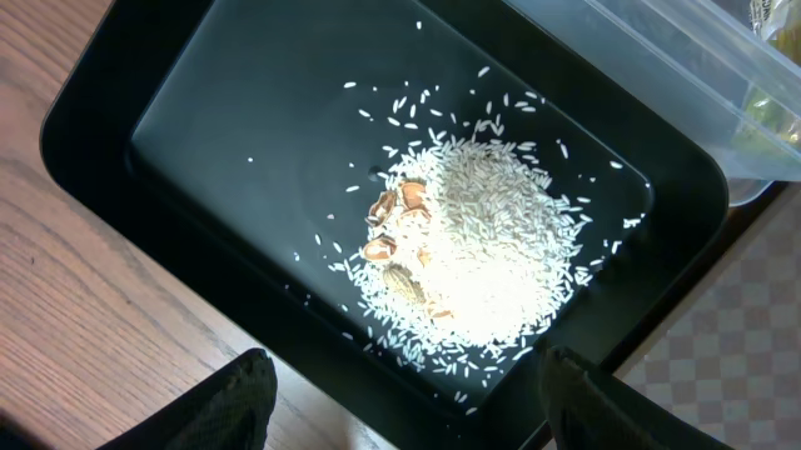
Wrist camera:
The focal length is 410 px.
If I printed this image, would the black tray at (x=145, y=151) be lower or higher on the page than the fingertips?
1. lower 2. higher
2

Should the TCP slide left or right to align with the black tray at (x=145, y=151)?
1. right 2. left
2

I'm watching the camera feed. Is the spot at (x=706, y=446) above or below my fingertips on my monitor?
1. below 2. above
1

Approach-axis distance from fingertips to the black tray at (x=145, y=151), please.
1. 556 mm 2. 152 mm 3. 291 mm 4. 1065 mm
2

